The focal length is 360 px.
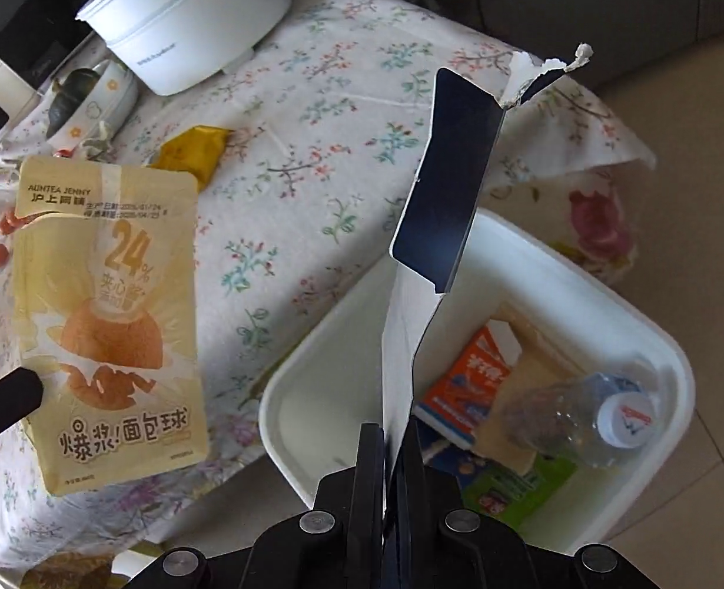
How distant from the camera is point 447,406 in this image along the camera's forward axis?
36.5cm

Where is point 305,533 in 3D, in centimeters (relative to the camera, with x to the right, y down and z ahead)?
(-1.2, 4.8, 7.0)

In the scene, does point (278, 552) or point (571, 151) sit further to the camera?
point (571, 151)

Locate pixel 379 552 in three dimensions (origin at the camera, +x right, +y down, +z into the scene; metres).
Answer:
(0.003, 0.053, 0.071)

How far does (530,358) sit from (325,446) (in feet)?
0.644

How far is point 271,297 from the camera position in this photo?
0.256m

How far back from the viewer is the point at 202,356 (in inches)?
10.24

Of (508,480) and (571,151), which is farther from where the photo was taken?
(508,480)

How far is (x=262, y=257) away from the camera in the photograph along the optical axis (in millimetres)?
273

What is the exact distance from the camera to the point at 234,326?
258 millimetres

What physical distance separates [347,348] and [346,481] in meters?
0.212

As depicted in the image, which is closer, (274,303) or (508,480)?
(274,303)

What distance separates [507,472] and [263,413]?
9.33 inches

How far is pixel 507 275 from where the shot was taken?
30.2 centimetres

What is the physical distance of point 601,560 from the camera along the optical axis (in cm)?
5.6

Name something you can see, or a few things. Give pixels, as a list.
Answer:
- yellow snack pouch (110, 320)
- clear bottle (581, 420)
- white bin (646, 326)

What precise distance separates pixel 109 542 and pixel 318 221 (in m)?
0.415

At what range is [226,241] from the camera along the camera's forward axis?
0.964ft
